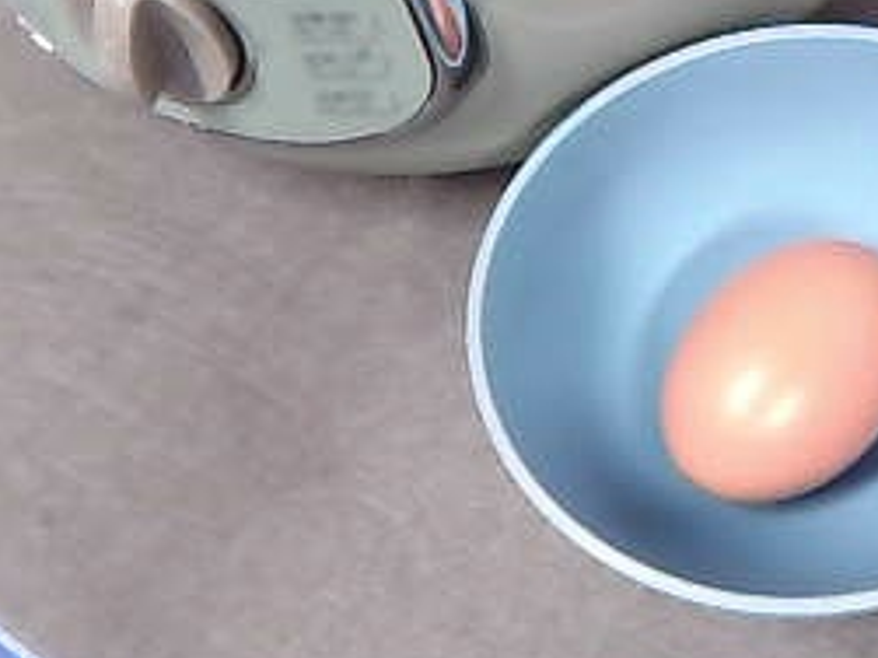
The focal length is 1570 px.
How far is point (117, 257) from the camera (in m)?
0.407
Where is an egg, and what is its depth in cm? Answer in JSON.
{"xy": [792, 369], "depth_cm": 31.1}
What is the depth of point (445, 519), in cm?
35.9
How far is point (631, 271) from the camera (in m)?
0.344
